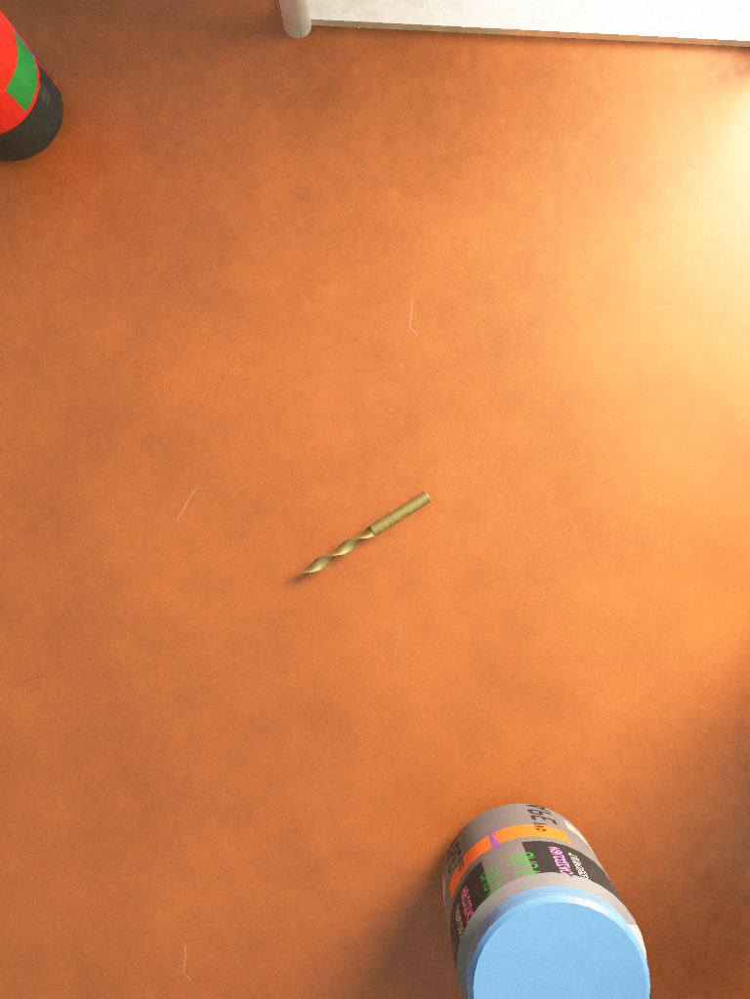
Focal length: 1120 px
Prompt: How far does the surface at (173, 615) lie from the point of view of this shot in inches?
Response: 22.6 in.

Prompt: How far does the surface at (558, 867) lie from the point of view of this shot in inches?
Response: 18.6 in.

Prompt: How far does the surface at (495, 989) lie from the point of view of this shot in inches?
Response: 17.5 in.

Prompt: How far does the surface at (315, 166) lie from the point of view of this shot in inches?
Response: 22.6 in.

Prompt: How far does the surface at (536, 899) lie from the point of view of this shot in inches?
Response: 17.6 in.

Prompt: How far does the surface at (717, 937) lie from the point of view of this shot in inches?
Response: 22.6 in.

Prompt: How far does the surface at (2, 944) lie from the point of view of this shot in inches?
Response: Somewhere near 22.6 in.

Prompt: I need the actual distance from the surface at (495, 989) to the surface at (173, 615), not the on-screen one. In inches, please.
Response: I get 9.5 in.

